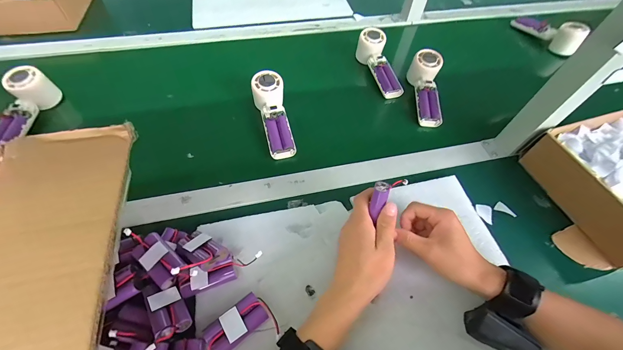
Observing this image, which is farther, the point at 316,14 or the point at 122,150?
the point at 316,14

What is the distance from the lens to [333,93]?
0.595 metres

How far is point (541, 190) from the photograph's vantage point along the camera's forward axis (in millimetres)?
438

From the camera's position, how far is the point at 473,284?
1.000 feet

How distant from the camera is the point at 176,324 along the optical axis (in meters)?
0.290

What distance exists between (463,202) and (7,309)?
49.4 centimetres

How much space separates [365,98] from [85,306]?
1.756 feet

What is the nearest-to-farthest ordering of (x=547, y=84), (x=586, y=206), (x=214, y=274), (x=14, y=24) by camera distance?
(x=214, y=274)
(x=586, y=206)
(x=547, y=84)
(x=14, y=24)

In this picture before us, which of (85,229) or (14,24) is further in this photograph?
(14,24)

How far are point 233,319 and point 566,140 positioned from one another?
0.537 meters

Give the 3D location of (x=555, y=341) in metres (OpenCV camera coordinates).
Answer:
(0.268, 0.183, 0.297)

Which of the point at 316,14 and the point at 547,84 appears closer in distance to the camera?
the point at 547,84

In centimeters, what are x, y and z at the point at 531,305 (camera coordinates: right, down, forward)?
(23.5, 13.9, 28.9)

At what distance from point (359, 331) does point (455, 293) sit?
0.126 m

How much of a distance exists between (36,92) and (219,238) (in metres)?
0.437

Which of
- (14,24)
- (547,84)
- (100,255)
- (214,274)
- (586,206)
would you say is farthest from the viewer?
(14,24)

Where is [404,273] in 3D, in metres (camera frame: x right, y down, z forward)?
(0.120, 0.126, 0.349)

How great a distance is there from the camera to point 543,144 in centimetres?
40.5

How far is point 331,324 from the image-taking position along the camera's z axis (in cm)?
27.2

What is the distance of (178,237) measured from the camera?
360 millimetres

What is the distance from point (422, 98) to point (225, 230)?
429 millimetres

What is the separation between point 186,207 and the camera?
0.397 metres

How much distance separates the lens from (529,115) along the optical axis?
0.579m
